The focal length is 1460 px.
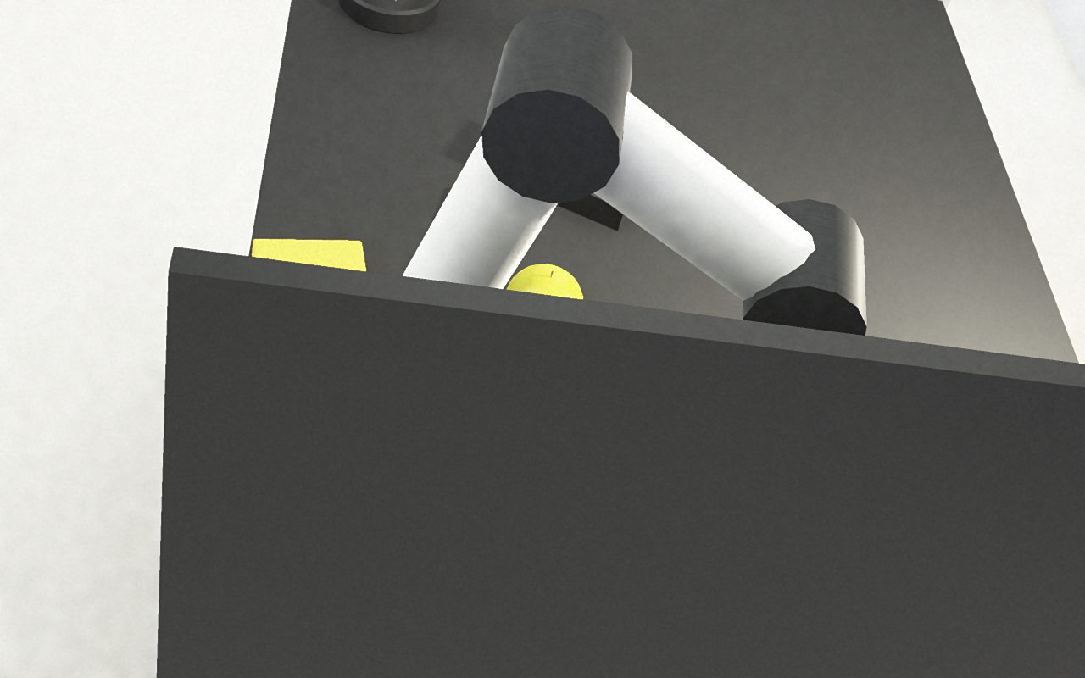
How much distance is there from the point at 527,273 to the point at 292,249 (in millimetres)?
247

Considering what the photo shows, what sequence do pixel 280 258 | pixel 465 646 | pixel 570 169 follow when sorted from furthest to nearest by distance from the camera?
pixel 280 258, pixel 465 646, pixel 570 169

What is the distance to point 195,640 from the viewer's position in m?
1.056

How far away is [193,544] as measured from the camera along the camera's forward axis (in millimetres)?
972

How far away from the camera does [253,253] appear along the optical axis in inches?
59.52

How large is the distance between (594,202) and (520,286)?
220mm

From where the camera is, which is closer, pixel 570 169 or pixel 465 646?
pixel 570 169

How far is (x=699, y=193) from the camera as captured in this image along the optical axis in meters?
0.978

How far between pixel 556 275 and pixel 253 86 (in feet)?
5.437

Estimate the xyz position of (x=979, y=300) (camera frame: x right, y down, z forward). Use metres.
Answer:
(0.519, -0.046, 1.740)

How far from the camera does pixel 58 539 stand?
2.167 metres

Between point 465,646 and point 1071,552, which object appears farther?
point 465,646

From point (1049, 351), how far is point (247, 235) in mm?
1512

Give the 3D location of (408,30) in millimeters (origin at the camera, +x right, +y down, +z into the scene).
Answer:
(-171, -394, 1868)

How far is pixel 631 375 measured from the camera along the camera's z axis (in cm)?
86.1

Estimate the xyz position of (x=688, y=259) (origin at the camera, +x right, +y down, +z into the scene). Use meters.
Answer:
(0.102, -0.055, 1.023)

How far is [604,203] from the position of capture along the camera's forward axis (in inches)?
65.90

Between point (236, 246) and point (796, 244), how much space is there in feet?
5.884

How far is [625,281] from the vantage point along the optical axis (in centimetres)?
163.6

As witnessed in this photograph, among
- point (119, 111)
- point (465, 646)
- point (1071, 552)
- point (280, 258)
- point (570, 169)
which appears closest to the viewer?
point (570, 169)

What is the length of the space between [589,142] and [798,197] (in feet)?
3.082

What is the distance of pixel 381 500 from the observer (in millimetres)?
942
